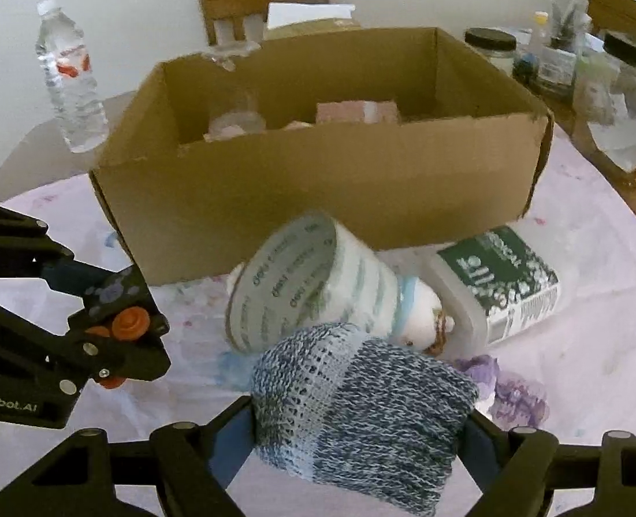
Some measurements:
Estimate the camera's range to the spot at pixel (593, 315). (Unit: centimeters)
Somewhere near 24.5 centimeters.
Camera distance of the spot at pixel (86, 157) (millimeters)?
Roughly 500 millimeters from the viewpoint.
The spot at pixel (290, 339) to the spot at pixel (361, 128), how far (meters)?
That's roughly 0.140 meters.
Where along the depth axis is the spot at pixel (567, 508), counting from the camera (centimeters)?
15.7 centimeters, roughly.
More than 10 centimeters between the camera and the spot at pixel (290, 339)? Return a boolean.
True
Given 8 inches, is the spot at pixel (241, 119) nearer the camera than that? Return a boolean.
False
